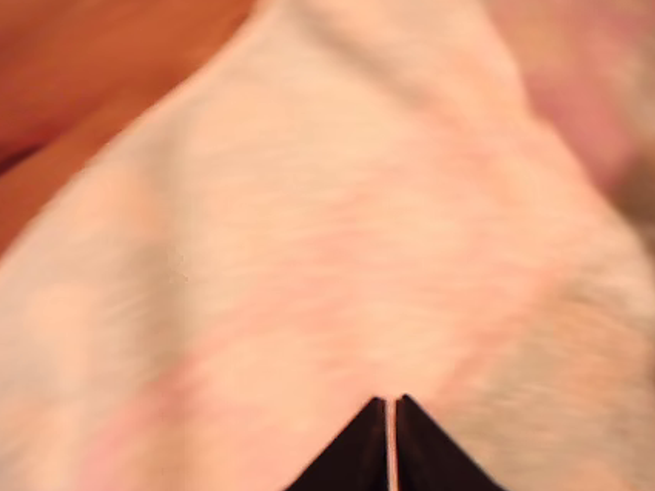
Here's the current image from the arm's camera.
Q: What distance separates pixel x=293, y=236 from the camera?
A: 253 mm
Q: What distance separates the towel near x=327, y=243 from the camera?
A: 250 mm
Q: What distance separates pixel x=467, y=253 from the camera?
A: 244 mm
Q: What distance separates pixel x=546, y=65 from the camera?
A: 284 mm
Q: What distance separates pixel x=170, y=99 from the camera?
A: 287 mm
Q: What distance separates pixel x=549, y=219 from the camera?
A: 249 mm
